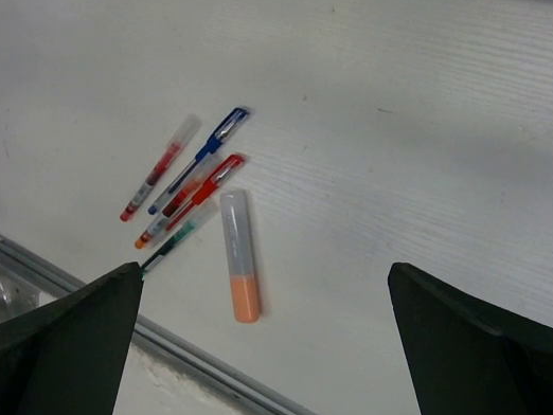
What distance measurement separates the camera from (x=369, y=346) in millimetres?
338

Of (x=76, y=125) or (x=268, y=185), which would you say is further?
(x=76, y=125)

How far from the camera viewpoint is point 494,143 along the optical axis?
10.63 inches

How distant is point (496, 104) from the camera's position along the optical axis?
0.870ft

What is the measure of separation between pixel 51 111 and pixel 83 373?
0.431 metres

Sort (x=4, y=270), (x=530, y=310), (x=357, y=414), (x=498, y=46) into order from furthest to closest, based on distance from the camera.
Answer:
(x=4, y=270) → (x=357, y=414) → (x=530, y=310) → (x=498, y=46)

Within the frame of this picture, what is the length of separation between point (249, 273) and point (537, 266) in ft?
0.710

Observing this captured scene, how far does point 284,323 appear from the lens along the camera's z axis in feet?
1.213

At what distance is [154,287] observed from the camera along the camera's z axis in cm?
43.5

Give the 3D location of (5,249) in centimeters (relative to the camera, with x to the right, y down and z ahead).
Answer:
(-36.2, 5.6, 54.5)

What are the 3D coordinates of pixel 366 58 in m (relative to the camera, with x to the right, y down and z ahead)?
(0.063, -0.105, 0.295)

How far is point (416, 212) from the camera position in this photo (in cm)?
30.0

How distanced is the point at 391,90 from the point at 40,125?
38.9cm

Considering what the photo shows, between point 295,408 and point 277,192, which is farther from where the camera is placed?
point 295,408

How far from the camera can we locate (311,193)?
1.095 ft

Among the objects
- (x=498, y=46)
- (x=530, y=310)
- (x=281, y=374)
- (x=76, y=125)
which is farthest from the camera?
(x=76, y=125)

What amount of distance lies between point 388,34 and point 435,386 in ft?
0.801

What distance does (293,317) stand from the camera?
0.364 m

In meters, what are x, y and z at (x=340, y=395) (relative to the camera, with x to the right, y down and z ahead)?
(0.055, 0.163, 0.359)

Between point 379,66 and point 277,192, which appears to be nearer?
point 379,66

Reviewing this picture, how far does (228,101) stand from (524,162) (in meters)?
0.224

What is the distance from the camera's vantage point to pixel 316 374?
366mm

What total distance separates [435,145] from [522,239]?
0.273 ft
